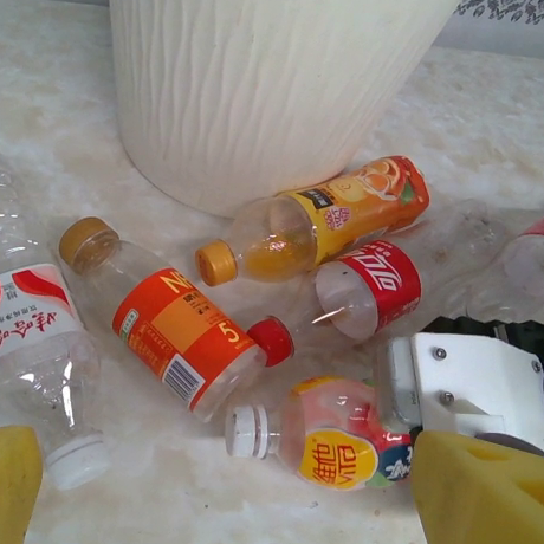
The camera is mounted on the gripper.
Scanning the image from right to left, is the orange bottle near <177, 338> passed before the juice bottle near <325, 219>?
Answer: No.
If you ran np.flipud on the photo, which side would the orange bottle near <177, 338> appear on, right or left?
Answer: Left.
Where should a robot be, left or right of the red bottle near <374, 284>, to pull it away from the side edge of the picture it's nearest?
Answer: Left.
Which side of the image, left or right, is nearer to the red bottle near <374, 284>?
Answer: Right.
